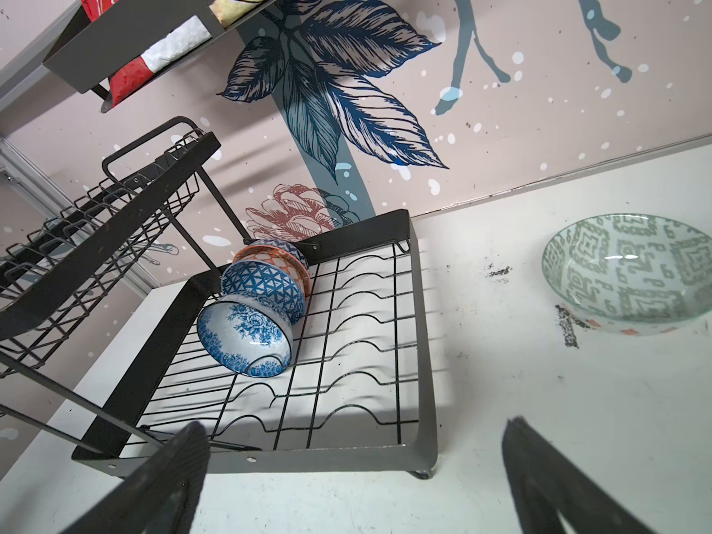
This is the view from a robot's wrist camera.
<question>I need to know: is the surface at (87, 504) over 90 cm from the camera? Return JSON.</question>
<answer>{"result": false}</answer>
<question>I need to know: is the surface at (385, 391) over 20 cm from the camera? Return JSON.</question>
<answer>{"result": true}</answer>
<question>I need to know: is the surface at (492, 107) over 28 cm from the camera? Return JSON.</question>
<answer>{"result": true}</answer>
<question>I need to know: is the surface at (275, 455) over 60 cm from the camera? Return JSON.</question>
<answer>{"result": false}</answer>
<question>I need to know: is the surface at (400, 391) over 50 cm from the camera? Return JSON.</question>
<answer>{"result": false}</answer>
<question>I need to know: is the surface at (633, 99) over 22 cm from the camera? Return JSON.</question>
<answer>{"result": true}</answer>
